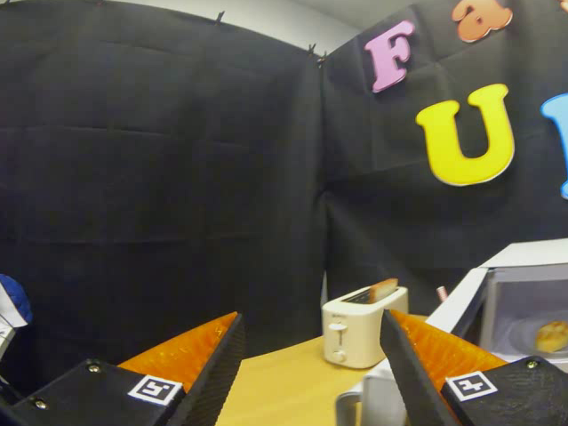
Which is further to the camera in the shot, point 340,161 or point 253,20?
point 253,20

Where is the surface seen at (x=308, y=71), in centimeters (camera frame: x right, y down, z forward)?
(10.1, -74.6, 119.3)

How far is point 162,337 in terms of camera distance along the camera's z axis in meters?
0.773

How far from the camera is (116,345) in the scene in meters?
0.689

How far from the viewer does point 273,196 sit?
1.036 metres

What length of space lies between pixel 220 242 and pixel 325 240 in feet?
1.429

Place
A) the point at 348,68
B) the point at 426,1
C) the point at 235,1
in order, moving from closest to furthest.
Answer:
the point at 426,1 → the point at 348,68 → the point at 235,1

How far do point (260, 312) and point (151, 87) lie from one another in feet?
3.112

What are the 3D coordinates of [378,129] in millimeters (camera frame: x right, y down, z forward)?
(333, -342, 961)

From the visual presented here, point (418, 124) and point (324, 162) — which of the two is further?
point (324, 162)

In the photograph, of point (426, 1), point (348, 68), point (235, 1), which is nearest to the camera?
point (426, 1)

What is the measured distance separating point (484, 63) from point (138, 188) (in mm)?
1123

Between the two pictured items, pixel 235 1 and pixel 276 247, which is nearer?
pixel 276 247

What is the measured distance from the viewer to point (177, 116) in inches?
33.81

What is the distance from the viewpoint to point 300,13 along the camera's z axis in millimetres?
1712

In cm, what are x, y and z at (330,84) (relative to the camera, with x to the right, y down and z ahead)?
(19.8, -66.3, 118.7)

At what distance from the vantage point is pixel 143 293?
765 mm

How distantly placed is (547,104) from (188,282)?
1.174m

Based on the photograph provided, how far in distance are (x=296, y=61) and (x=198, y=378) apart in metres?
1.368

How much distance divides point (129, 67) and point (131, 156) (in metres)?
0.366

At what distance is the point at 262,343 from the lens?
954mm

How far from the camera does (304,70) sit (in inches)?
46.37

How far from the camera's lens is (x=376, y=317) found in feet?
1.673
